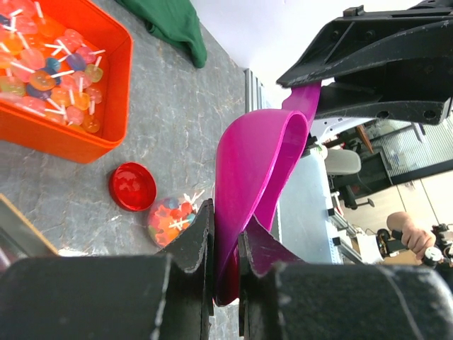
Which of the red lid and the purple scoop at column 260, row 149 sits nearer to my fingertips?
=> the purple scoop
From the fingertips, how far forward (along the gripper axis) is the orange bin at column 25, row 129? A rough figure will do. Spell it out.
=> eleven centimetres
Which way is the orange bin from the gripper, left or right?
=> left
